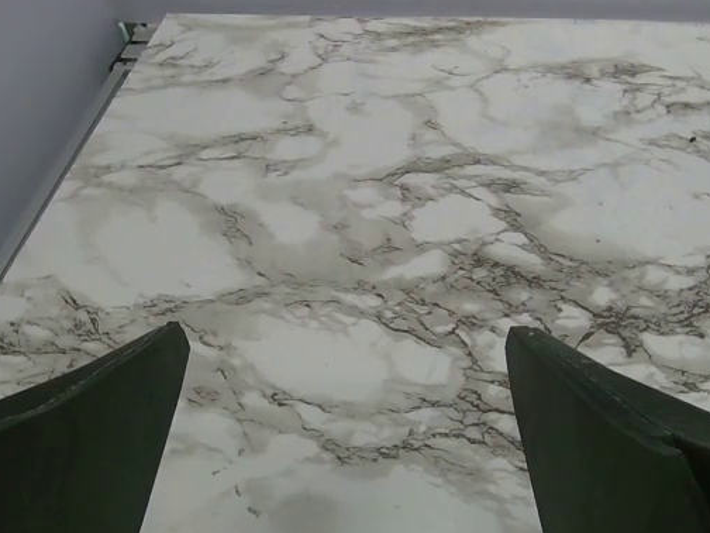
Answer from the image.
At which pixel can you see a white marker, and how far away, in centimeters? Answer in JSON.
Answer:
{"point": null, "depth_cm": null}
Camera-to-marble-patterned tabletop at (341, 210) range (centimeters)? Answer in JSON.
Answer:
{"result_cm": 35.1}
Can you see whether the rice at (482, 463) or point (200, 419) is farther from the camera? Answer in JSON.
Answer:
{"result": null}
